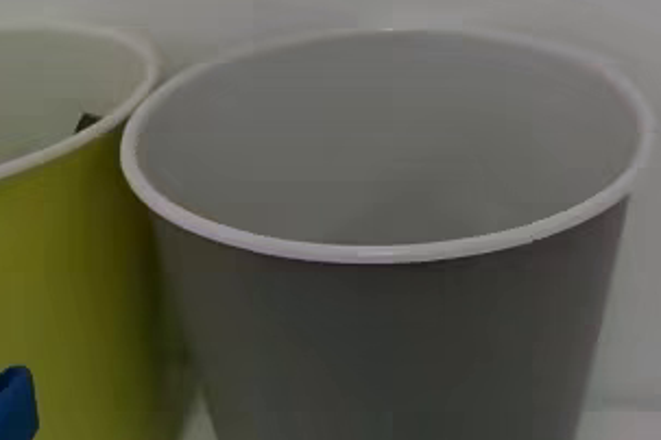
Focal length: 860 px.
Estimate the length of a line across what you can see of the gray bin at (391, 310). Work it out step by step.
Actual size ≈ 16.9 cm
Edge pixels: (167, 273), (586, 379)
Apparent size = √((586 − 167)² + (379 − 273)²) = 432 px
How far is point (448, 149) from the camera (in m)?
0.436
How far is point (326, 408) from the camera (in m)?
0.298
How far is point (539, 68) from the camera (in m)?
0.400
